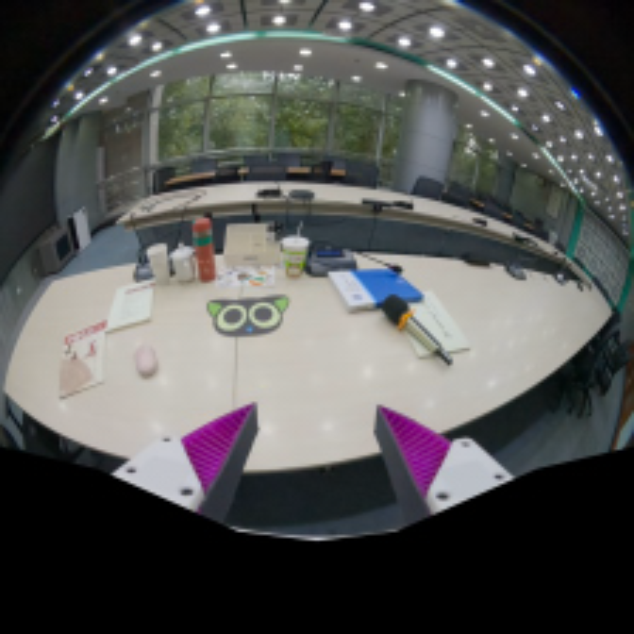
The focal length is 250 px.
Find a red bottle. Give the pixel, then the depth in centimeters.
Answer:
(202, 241), 71.5 centimeters

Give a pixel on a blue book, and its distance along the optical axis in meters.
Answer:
(377,284), 0.834 meters

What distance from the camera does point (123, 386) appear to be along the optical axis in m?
0.439

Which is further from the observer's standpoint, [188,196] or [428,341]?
[188,196]

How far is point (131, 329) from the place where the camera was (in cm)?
58.4

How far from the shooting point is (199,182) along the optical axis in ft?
10.344

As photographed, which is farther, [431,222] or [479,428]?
[431,222]

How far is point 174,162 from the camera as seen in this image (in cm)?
370.6

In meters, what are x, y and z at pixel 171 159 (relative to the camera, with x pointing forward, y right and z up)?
(3.693, -3.073, 3.284)

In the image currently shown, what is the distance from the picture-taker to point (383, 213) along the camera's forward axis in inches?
77.78

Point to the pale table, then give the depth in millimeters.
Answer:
(312,369), 565 millimeters

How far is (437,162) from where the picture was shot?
3203 mm

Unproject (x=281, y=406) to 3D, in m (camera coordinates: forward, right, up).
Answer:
(0.483, -0.074, -0.185)

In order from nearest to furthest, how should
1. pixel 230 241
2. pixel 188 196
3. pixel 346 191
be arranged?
pixel 230 241 → pixel 188 196 → pixel 346 191

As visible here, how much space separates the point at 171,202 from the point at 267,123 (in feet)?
12.170

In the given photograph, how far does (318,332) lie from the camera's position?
0.664 m

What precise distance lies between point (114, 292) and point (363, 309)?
930 millimetres

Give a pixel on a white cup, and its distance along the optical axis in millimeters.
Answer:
(295, 256), 796 millimeters

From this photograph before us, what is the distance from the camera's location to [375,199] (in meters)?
2.061

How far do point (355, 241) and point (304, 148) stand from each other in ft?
12.191

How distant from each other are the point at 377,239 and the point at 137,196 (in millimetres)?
4976
